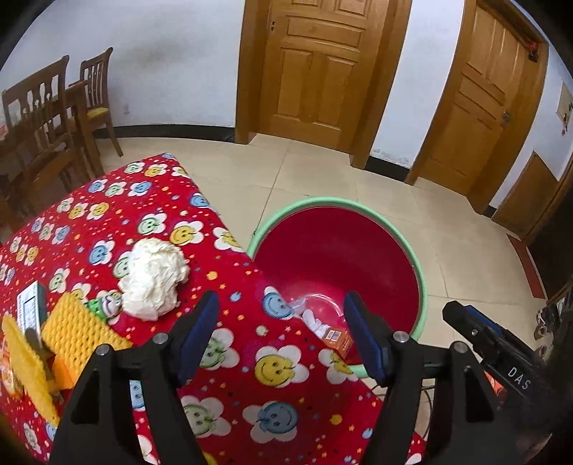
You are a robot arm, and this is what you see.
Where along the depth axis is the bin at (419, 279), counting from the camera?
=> Around 25.5 centimetres.
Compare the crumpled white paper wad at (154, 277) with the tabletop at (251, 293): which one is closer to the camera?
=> The nearer one is the crumpled white paper wad.
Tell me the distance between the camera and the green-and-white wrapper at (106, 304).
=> Roughly 13.9 centimetres from the viewpoint.
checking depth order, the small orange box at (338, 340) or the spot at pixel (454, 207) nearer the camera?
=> Pretty sure it's the small orange box at (338, 340).
